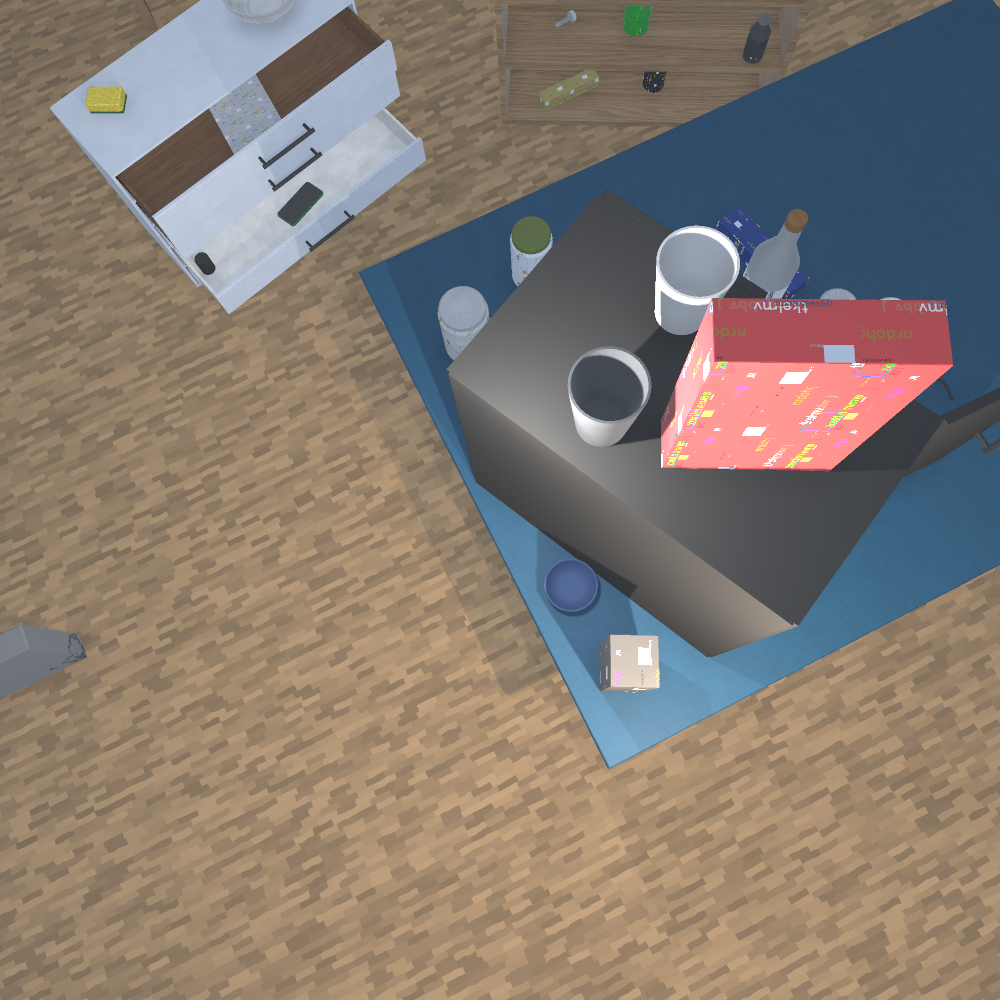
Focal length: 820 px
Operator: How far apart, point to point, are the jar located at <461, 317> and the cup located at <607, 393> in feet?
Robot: approximately 1.6 feet
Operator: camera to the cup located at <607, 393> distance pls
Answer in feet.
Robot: approximately 3.2 feet
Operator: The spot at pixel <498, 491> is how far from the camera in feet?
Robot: approximately 4.5 feet
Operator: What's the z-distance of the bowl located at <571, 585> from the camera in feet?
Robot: approximately 4.6 feet
